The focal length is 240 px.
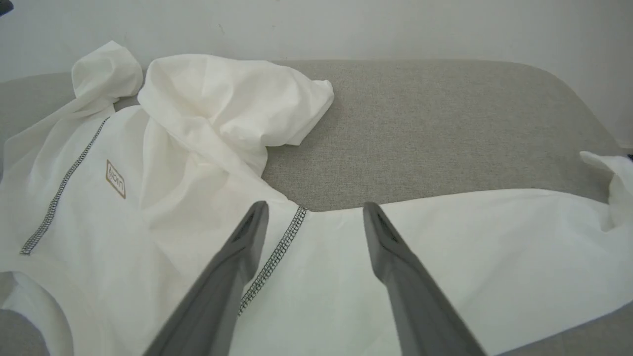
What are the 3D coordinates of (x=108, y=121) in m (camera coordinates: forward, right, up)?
(0.275, -0.243, 0.086)

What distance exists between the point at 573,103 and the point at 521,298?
0.296m

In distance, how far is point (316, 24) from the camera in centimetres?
45.1

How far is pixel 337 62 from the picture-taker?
383mm

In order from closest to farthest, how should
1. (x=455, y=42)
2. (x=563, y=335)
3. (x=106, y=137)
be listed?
(x=563, y=335) → (x=106, y=137) → (x=455, y=42)

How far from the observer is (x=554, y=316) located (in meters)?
0.147

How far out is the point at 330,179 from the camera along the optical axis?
22.7cm

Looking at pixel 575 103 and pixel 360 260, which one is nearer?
pixel 360 260

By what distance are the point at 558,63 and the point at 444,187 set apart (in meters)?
0.483

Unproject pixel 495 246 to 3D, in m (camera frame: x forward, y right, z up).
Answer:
(0.179, 0.132, -0.038)

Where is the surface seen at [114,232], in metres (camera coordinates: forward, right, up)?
(0.202, -0.173, -0.031)

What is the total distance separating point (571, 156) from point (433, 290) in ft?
0.924

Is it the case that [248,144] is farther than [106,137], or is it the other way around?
[106,137]

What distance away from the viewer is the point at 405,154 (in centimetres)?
24.4

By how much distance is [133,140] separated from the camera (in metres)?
0.215

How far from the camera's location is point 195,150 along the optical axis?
0.193 meters

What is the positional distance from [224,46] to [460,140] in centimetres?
49.2

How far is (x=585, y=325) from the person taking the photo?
142 mm

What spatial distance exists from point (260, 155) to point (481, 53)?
488mm

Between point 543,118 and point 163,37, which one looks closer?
point 543,118

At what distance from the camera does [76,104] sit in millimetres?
291

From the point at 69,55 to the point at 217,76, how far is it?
664 millimetres

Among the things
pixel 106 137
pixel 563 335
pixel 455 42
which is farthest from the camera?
pixel 455 42
